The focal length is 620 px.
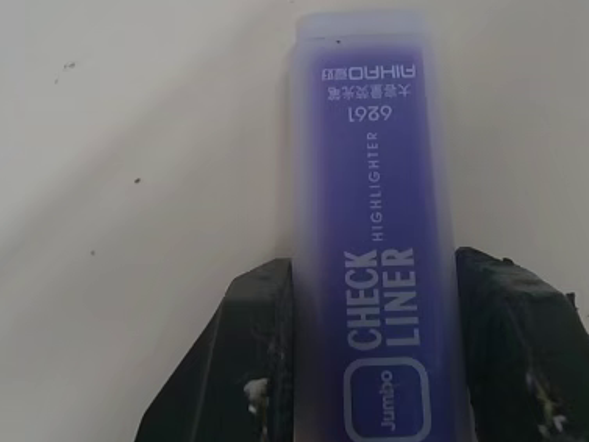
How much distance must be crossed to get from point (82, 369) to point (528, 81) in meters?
0.097

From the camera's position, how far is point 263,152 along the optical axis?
0.383ft

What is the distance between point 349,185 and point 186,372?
3.9 centimetres

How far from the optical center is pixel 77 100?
0.126 m

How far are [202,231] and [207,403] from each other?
5.2 cm

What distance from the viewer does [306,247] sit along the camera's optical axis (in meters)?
0.093

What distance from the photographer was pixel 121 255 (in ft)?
0.371

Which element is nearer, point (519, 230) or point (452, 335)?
point (452, 335)

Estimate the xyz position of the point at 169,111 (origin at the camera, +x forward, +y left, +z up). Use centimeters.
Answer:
(12.2, 2.4, 2.1)

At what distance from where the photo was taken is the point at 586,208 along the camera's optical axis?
0.349ft

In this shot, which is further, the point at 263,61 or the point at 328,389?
the point at 263,61

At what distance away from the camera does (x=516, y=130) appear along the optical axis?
0.371 ft

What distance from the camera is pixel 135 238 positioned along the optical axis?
0.373ft

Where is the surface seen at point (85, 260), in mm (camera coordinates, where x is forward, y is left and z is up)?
(114, 38, -7)

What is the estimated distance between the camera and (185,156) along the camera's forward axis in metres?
0.118

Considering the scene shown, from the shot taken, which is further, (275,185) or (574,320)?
(275,185)

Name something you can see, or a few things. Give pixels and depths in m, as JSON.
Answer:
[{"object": "barrel", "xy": [375, 192], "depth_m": 0.093}]
